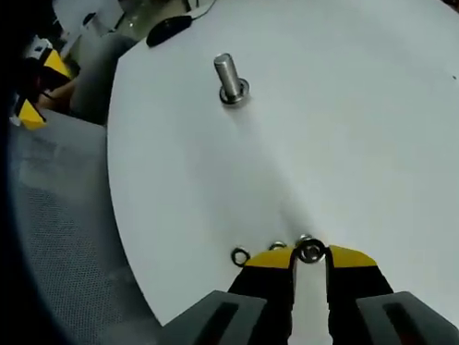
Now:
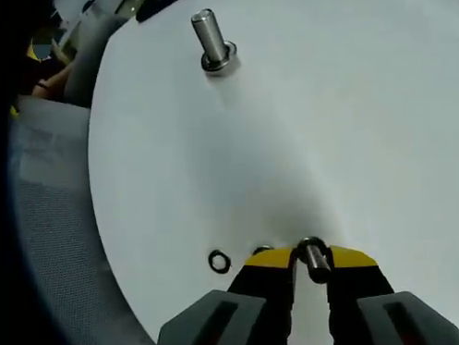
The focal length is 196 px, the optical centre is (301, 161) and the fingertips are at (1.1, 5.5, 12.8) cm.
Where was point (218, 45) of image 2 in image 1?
[235, 84]
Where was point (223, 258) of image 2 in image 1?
[244, 254]
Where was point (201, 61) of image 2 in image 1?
[219, 94]
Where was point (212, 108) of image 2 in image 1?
[229, 135]
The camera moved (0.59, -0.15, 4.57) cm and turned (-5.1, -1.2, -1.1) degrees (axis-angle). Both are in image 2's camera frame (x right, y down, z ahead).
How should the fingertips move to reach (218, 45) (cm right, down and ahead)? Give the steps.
In image 1: (235, 84)
Lens distortion: too large to triangulate
Depth by eye ≈ 13.4 cm
Right of the camera ≈ -7.1 cm
Down from the camera ≈ -9.8 cm
Offset = (right, down, depth) - fingertips = (-7.1, -9.8, 13.4) - (1.1, 5.5, 12.8) = (-8.2, -15.3, 0.6) cm
Would closing now pinch that exact spot? no
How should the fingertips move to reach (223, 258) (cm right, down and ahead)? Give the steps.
In image 1: (244, 254)
Lens distortion: too large to triangulate
Depth by eye ≈ 12.5 cm
Right of the camera ≈ -5.8 cm
Down from the camera ≈ 7.3 cm
Offset = (right, down, depth) - fingertips = (-5.8, 7.3, 12.5) - (1.1, 5.5, 12.8) = (-6.9, 1.8, -0.3) cm
Would closing now pinch that exact spot? no
